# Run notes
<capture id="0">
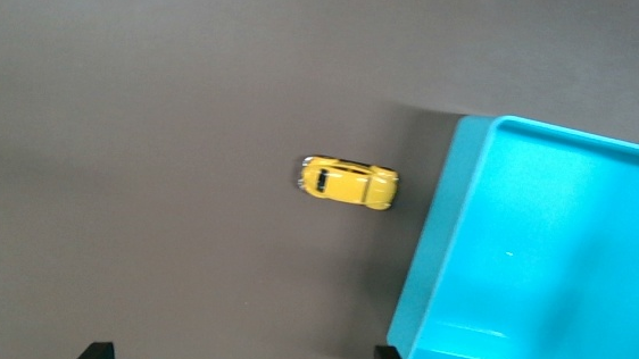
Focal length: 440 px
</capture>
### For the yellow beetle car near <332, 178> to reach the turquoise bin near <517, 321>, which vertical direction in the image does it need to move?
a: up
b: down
b

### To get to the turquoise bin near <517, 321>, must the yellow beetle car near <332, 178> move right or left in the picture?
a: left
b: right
b

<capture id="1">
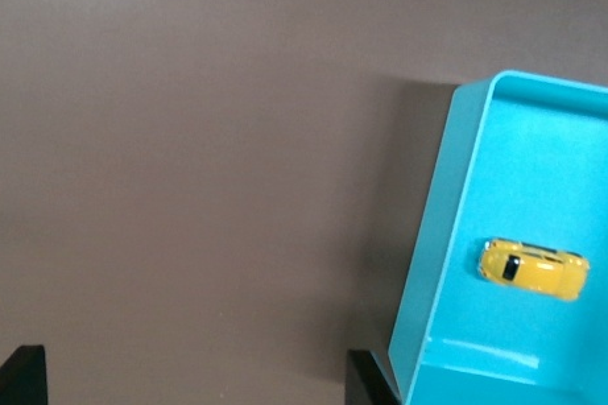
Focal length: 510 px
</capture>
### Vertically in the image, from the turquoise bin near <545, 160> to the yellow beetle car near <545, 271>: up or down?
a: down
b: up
a

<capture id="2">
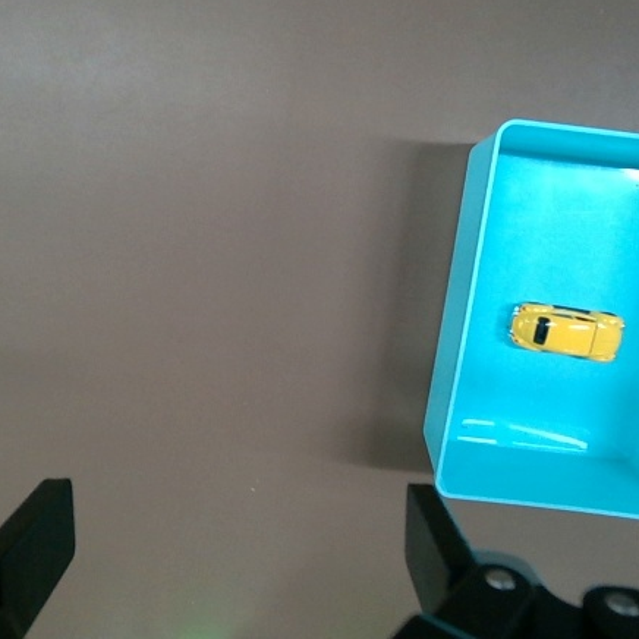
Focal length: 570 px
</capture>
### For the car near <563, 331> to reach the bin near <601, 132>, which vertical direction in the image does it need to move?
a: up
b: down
a

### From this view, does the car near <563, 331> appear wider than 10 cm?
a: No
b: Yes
a

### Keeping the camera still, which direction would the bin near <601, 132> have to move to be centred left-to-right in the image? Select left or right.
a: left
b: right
a

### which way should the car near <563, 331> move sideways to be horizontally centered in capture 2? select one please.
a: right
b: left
b

